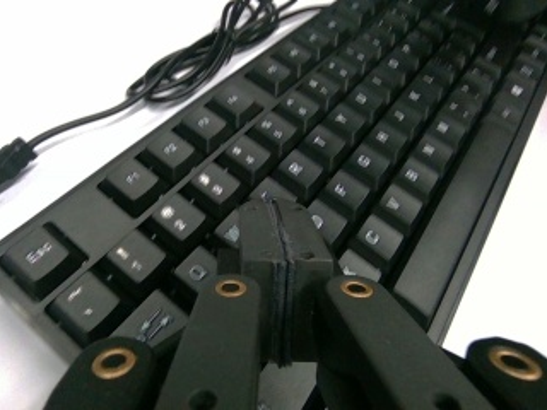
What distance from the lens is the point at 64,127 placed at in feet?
0.48

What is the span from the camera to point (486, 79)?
0.21 m

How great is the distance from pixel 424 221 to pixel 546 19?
0.21 m

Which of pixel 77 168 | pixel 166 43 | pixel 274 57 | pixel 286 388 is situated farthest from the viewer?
pixel 166 43

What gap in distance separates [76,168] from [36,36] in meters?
0.10

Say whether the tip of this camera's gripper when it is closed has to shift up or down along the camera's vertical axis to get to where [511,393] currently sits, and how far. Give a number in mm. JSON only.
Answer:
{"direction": "down", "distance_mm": 18}

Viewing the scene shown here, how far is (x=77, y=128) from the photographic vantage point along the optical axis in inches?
6.23

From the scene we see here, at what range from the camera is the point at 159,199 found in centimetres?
12.7

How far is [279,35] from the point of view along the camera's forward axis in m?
0.23

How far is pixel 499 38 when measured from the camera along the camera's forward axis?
23.9 cm

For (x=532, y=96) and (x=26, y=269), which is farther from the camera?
(x=532, y=96)

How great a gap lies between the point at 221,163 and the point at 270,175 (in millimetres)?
20

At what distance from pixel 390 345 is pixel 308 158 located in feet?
0.35

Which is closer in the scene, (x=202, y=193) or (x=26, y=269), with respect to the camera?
(x=26, y=269)

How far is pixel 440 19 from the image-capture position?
235 millimetres

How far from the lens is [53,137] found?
0.503 feet

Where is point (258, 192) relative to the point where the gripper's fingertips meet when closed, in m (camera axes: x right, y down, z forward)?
(-0.004, -0.012, 0.022)

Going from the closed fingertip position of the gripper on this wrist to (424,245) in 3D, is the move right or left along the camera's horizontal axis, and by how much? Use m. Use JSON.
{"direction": "right", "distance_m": 0.057}

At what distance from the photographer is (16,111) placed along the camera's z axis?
15.6 centimetres

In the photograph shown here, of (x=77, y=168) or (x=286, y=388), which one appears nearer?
(x=286, y=388)

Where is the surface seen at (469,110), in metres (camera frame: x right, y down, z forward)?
(0.095, -0.047, 0.191)

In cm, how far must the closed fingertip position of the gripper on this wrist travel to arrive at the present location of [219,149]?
4.7

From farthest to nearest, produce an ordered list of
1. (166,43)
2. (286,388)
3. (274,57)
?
(166,43), (274,57), (286,388)

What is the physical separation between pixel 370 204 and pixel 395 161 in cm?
2.6

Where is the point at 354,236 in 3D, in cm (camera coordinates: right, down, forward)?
(2.9, 1.1, 13.6)

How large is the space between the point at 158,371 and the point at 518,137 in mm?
206

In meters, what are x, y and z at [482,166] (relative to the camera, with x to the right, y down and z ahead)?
(0.092, -0.017, 0.173)
